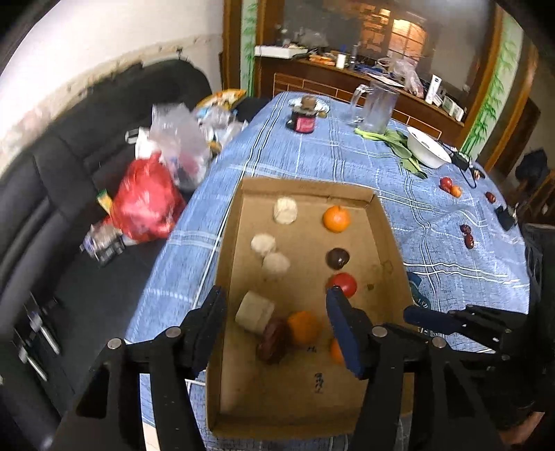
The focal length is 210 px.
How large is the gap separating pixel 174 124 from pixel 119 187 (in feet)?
1.291

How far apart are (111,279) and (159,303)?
1.783ft

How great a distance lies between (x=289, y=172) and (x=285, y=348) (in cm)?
27.7

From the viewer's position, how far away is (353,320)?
79mm

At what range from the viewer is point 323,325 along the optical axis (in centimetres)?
20.6

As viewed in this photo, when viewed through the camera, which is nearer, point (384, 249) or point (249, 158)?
point (384, 249)

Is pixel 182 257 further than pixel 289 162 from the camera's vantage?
No

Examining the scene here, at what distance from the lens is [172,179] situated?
2.222 ft

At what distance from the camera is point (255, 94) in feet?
3.831

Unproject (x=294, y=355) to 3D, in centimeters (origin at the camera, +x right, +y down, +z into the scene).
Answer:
(1.8, 11.9, 18.5)

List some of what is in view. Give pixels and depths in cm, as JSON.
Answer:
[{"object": "cardboard box", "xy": [305, 184], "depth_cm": 29.3}, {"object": "worktop", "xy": [347, 153], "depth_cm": 41.9}, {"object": "loose fruit", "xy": [447, 185], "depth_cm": 38.9}, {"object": "dark date", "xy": [273, 340], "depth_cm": 16.7}]

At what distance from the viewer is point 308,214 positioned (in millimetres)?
299

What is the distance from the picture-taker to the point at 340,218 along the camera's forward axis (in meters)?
0.270

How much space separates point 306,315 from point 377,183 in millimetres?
298

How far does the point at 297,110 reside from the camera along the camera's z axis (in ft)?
1.366

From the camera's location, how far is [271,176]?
0.343m

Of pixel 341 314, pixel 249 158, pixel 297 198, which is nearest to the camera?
pixel 341 314

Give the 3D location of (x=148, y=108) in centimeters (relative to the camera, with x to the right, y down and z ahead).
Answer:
(-60.4, -59.0, 74.5)
